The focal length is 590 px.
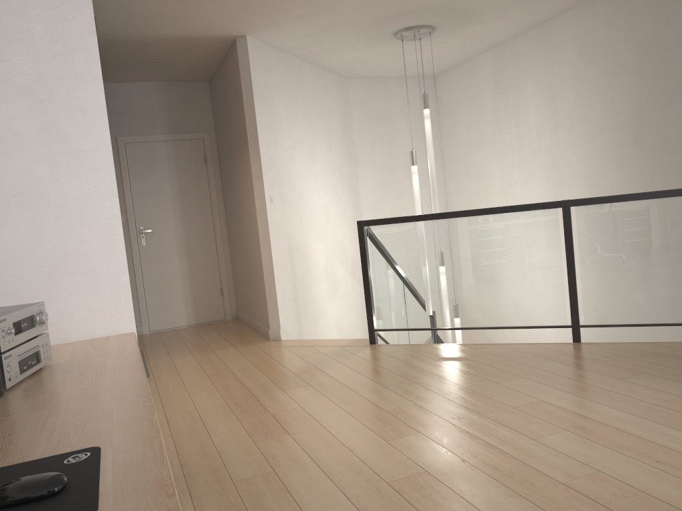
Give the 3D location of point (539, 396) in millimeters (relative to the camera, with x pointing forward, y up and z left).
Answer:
(3128, -749, -1049)

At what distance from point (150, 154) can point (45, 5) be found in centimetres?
462

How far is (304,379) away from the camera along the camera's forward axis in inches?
155

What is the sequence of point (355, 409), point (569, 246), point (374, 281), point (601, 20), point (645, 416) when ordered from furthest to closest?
1. point (601, 20)
2. point (374, 281)
3. point (569, 246)
4. point (355, 409)
5. point (645, 416)

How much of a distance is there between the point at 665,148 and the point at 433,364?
259 centimetres

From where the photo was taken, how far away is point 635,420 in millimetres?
2680

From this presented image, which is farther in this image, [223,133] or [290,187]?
[223,133]

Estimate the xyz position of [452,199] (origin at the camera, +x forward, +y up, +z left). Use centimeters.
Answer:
(760, 72, -144)

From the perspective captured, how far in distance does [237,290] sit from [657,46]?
4599 millimetres

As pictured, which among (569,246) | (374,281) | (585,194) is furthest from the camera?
(585,194)

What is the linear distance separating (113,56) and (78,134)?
12.6ft

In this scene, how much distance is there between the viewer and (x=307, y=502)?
2249 millimetres

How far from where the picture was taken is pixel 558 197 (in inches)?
229

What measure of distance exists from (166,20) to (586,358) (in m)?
3.89

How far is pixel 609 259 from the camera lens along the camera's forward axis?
4019mm

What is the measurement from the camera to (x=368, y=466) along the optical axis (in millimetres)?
2507

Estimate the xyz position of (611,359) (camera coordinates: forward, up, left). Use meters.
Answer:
(3.65, -0.64, -1.67)

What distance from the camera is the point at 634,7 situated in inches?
187

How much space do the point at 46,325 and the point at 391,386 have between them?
2.34m

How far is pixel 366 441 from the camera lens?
277 centimetres

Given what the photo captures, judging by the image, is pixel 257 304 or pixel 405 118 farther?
pixel 405 118

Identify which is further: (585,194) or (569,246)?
(585,194)

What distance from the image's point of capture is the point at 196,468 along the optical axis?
267 centimetres
